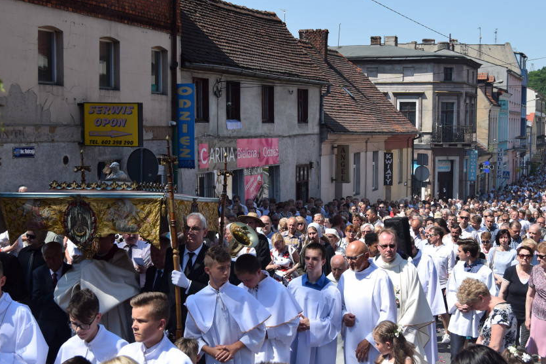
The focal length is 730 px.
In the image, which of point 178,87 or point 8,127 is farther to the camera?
point 178,87

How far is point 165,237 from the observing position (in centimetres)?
728

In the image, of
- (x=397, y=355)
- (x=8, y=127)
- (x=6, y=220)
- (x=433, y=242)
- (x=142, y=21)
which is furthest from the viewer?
(x=142, y=21)

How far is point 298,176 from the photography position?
2665 centimetres

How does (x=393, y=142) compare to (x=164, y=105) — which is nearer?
(x=164, y=105)

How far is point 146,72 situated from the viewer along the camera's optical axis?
1779 cm

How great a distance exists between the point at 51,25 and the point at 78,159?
278 centimetres

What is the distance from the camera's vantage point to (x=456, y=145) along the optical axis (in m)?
50.3

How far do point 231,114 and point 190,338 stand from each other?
16702 millimetres

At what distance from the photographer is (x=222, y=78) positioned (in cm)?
2109

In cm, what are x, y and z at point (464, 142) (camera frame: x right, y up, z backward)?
(1316, 269, -5005)

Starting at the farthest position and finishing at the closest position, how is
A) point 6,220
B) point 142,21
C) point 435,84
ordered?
point 435,84, point 142,21, point 6,220

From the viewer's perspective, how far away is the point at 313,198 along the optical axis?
23128 millimetres

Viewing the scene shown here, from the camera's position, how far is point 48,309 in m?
7.78

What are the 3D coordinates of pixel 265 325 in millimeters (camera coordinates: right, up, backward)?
(-63, -1258, -6386)

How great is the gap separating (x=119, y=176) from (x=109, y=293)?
2034mm

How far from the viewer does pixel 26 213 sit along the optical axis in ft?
22.9

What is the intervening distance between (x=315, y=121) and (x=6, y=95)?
16182mm

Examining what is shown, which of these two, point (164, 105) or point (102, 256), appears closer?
point (102, 256)

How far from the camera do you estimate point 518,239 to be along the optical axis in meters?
13.0

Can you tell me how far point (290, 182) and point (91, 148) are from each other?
433 inches

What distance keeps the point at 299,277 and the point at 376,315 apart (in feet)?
2.95

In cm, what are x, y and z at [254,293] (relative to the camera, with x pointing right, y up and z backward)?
(-17, -100, -652)
